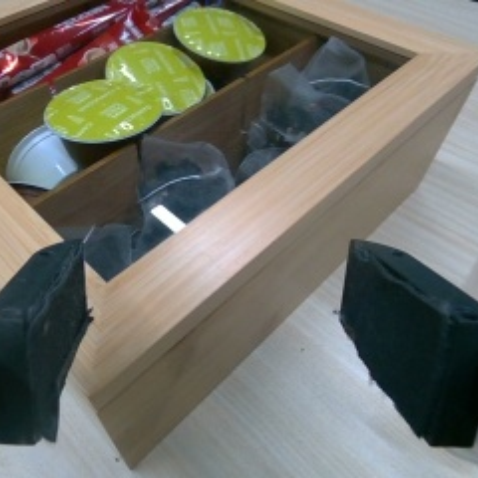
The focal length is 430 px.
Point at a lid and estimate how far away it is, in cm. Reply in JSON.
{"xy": [214, 30], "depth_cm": 24.3}
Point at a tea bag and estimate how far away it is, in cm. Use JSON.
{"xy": [188, 178], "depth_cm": 18.9}
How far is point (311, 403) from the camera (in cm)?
18.7
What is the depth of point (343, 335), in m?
0.21
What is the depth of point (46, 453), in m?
0.18
